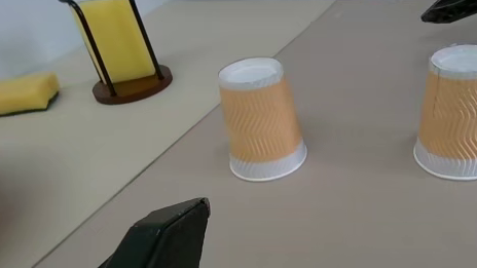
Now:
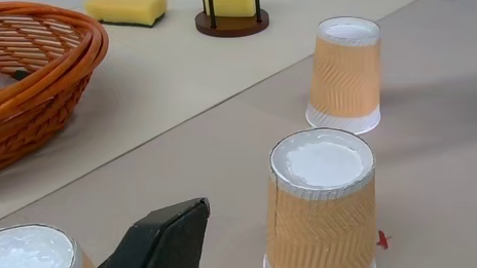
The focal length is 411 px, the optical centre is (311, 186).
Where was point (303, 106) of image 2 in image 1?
[225, 158]
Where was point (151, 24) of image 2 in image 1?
[45, 106]
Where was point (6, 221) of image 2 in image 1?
out of view
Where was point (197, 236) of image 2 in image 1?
on the gripper
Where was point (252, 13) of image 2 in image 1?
[151, 72]
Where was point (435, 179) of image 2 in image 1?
[375, 201]
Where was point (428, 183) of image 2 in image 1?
[369, 207]
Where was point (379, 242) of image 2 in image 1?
out of view
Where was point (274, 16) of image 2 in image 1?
[176, 70]
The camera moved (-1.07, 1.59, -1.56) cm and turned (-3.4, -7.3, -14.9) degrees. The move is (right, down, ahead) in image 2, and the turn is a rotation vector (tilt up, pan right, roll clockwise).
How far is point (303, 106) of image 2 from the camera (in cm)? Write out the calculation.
Same point in image 1: (225, 158)
Lens distortion: small
Without the rotation = (225, 158) rotated by (3.4, 7.3, 14.9) degrees = (291, 120)
Shift in y = 120 − 106 = 14 px
Pixels from centre = 120 − 186 = -66 px
Depth = (focal length × move down − pixels from centre × move ahead) / shift = (411 × 1.59 − (-66) × (-1.56)) / 14 = (653.49 − 102.96) / 14 = 550.53 / 14 = 39.3 cm
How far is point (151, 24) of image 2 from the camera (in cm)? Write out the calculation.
Same point in image 1: (45, 106)
Lens distortion: too large to triangulate
Depth by eye ≈ 55.9 cm
